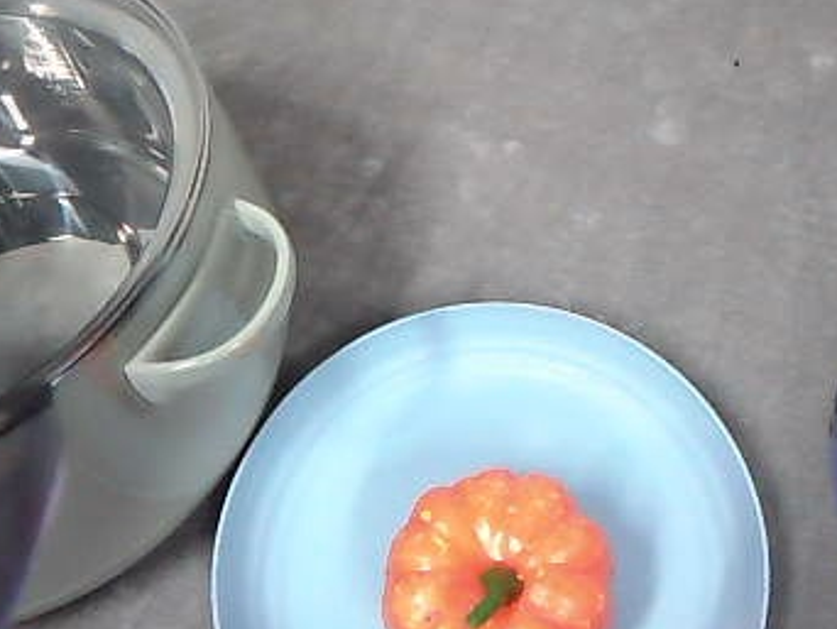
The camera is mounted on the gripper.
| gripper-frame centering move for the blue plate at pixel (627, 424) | 7.1 cm right, 16.9 cm down |
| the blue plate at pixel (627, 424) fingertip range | 31.7 cm |
